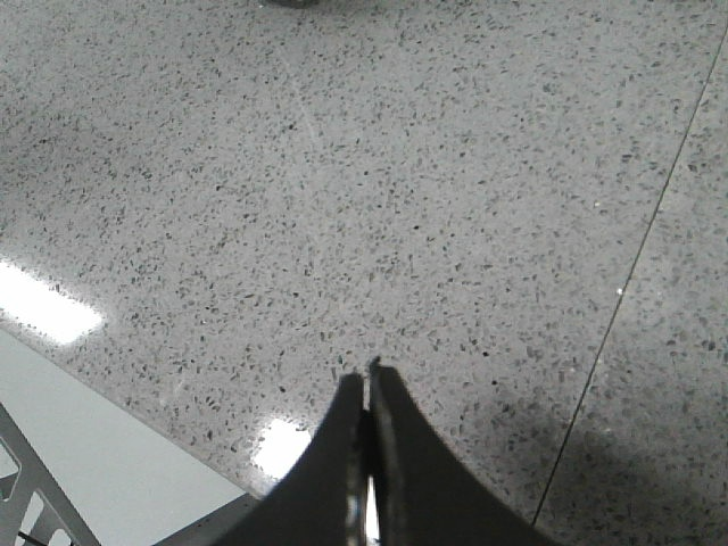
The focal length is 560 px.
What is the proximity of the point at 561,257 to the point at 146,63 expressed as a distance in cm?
26.0

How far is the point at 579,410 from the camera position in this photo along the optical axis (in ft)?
0.62

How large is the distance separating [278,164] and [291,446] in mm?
130

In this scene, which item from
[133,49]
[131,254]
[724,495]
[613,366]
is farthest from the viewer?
[133,49]

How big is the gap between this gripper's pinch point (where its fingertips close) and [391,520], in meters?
0.05

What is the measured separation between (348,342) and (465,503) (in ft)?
0.51

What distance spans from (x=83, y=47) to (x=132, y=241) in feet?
0.52

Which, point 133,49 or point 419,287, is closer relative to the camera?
point 419,287

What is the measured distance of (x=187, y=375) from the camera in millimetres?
240

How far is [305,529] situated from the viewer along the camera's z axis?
0.06 m

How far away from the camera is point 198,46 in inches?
12.64

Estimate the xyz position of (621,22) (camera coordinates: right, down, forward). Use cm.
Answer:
(11.2, -10.1, 24.1)

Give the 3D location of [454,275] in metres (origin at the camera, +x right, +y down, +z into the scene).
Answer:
(0.037, 0.006, 0.220)

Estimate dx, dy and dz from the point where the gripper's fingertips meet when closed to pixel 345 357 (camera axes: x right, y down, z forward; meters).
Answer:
(-0.009, 0.007, 0.105)

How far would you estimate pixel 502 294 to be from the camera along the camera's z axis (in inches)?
8.34

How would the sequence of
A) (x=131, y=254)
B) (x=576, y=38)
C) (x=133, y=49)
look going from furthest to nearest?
(x=133, y=49) → (x=131, y=254) → (x=576, y=38)

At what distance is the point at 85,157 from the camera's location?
1.032ft

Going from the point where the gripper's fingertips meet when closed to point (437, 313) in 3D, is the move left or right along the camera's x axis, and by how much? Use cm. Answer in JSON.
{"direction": "right", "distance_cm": 2.7}

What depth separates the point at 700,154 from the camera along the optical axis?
209mm

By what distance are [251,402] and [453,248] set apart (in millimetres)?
102

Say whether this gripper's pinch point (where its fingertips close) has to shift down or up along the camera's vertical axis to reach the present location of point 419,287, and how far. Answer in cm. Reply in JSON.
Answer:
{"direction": "up", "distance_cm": 2.1}

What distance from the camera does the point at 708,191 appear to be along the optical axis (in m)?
0.20

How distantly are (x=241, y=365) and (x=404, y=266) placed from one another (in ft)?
0.26

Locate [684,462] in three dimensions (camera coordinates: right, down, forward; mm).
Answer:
(100, 62, 174)

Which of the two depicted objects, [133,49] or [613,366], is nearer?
[613,366]

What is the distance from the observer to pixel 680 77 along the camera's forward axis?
22.3 cm

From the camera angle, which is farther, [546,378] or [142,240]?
[142,240]
